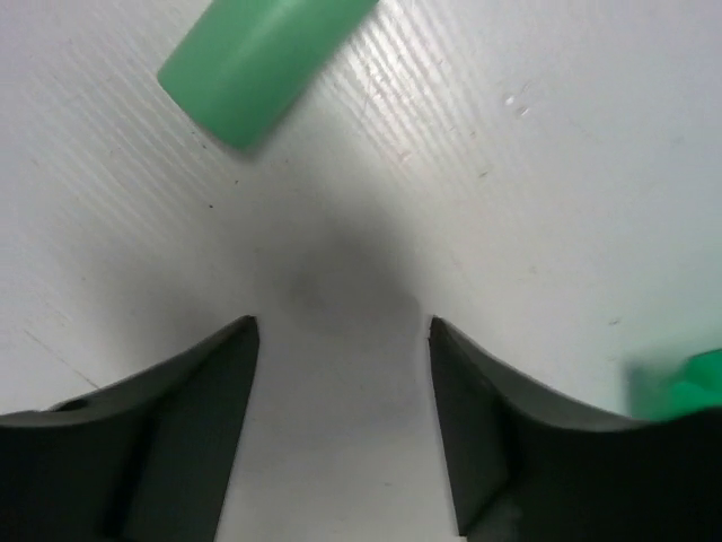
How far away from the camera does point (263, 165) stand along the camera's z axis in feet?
0.457

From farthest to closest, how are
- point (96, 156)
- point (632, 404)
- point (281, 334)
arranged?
point (632, 404) > point (281, 334) > point (96, 156)

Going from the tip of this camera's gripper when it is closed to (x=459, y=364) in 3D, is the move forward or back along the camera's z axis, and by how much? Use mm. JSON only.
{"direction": "back", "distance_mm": 46}

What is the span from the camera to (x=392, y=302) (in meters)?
0.160

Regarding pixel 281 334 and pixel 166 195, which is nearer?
pixel 166 195

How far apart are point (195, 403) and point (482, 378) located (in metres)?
0.062

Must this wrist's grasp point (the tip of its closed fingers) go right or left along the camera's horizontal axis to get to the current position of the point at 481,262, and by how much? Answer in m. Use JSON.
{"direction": "right", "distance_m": 0.049}

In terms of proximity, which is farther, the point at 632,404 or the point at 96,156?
the point at 632,404

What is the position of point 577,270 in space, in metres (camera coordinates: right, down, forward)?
(0.079, -0.003, 0.162)

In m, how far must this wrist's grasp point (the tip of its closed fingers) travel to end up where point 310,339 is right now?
0.018

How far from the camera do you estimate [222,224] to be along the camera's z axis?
14.5cm

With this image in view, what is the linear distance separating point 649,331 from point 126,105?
20.3 cm

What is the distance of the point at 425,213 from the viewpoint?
0.490 feet

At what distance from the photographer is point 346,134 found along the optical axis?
0.138m

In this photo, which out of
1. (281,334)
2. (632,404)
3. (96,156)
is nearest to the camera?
(96,156)

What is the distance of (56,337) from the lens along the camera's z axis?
0.153 m

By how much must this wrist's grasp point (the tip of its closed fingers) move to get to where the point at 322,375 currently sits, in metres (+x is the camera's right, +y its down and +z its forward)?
(-0.009, 0.020, 0.018)

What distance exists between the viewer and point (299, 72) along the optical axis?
4.54 inches

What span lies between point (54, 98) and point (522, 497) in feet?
0.510

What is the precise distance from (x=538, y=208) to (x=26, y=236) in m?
0.170

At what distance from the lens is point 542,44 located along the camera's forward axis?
5.28 inches

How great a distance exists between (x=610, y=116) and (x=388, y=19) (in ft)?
0.259

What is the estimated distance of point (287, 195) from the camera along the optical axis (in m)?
0.143

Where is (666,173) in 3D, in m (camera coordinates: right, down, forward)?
(0.106, -0.036, 0.152)

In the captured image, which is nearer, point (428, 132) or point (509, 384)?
point (509, 384)

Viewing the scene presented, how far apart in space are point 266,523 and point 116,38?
0.620 feet

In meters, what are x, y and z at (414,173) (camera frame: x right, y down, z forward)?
(0.017, -0.034, 0.144)
